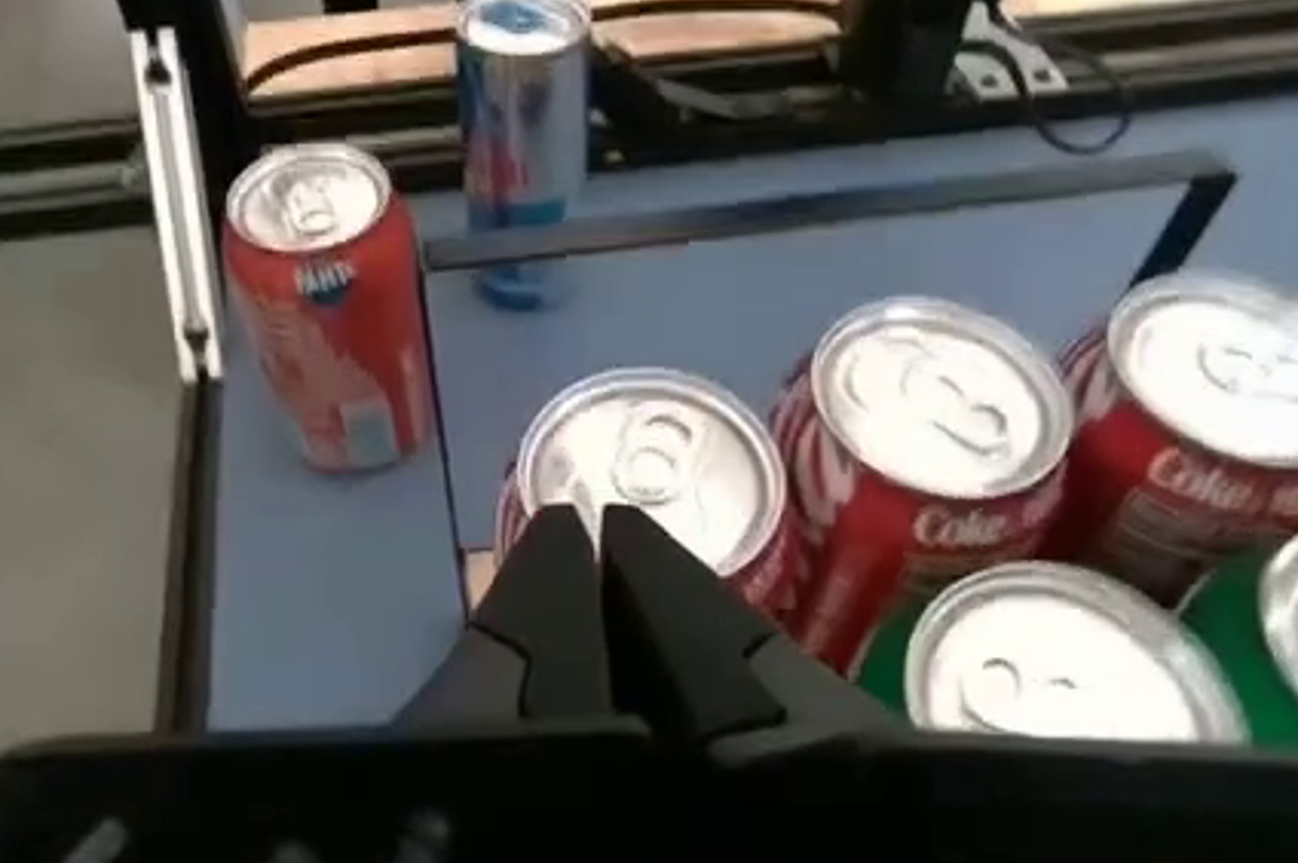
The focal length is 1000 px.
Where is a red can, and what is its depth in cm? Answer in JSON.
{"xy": [319, 249], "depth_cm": 31.7}
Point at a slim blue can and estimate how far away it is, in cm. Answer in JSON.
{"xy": [525, 19], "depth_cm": 37.1}
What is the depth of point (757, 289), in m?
0.460
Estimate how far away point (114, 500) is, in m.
1.335
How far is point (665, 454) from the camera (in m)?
0.206
